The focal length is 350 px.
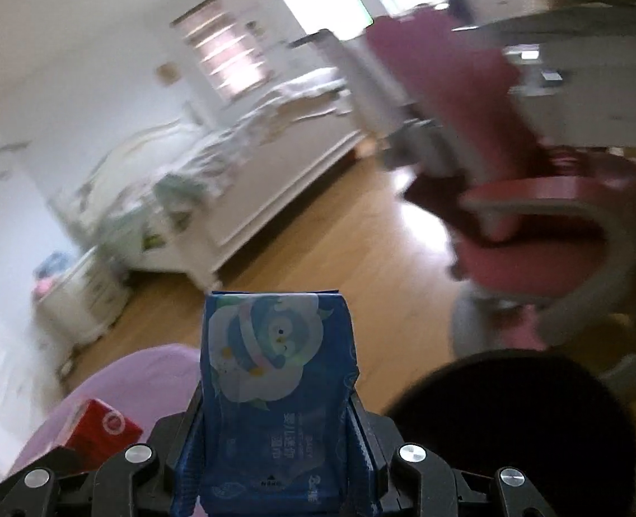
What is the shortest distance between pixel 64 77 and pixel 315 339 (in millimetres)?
4387

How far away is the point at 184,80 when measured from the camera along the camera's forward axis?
375.3cm

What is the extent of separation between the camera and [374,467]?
0.07 meters

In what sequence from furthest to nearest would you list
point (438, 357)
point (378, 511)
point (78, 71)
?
point (78, 71) > point (438, 357) > point (378, 511)

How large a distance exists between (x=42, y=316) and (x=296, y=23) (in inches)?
157.90

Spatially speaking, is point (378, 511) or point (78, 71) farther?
point (78, 71)

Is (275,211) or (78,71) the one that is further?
(78,71)

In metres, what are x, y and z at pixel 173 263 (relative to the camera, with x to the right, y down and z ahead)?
(-0.866, 0.016, 1.971)

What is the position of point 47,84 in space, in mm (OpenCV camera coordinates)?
(-2843, -2107, 2615)

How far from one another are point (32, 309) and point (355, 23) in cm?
410.5

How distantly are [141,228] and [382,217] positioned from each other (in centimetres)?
152.7

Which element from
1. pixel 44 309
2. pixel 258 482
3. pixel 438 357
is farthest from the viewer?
pixel 44 309

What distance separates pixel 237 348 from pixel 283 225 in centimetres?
221.2

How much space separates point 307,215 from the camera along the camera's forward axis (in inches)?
87.97

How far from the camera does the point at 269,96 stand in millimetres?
2193

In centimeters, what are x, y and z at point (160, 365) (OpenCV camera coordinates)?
(-19.9, 13.4, 39.3)

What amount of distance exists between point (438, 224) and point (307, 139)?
119.8 centimetres

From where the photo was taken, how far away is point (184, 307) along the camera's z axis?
2.03 m

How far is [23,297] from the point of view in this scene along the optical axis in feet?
6.92

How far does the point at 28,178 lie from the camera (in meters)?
2.57

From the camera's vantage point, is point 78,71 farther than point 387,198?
Yes

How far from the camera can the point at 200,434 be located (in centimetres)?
9.0

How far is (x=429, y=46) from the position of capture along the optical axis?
426 mm
